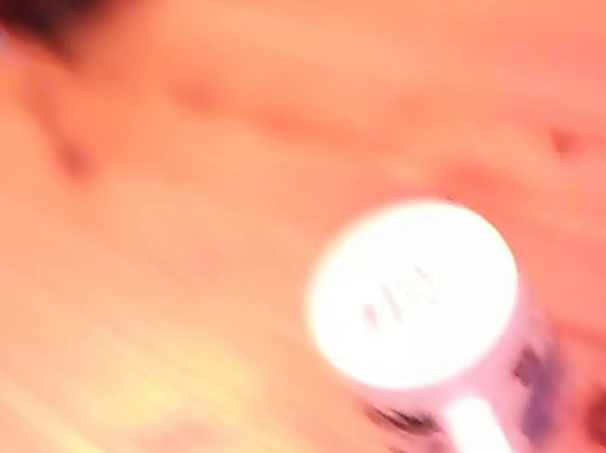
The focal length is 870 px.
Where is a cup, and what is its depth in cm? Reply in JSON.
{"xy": [431, 316], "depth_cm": 28.9}
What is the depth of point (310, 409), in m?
0.383
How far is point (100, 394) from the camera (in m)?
0.433
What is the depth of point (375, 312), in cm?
29.7
